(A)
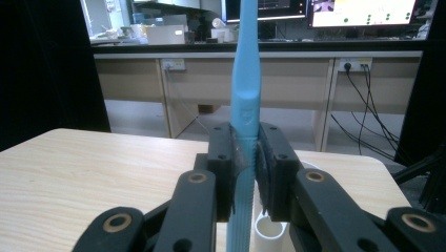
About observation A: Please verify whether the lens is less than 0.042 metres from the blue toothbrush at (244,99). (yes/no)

No.

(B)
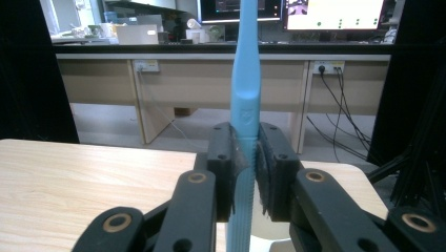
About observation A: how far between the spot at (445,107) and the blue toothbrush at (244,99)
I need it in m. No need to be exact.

1.3

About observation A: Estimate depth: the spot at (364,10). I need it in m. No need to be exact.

1.4

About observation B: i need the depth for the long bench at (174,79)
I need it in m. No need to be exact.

1.4

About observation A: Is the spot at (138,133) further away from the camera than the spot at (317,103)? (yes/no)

Yes.

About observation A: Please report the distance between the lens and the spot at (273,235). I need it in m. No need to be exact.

0.2

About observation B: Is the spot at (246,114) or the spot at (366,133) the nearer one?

spot at (246,114)

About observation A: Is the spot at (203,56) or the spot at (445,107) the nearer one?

spot at (445,107)

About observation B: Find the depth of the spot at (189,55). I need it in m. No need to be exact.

1.2

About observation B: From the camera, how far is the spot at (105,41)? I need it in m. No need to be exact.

1.5

